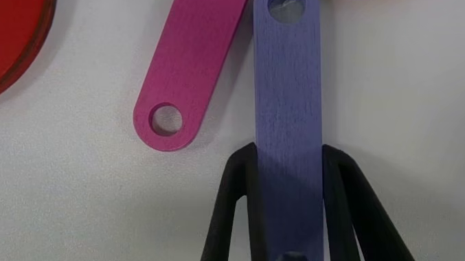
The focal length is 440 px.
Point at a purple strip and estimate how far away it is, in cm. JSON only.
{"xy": [288, 73], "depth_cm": 11.0}
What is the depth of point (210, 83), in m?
0.118
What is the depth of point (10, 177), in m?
0.123
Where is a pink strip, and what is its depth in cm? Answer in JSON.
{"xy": [197, 37], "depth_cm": 11.8}
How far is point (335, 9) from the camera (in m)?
0.125
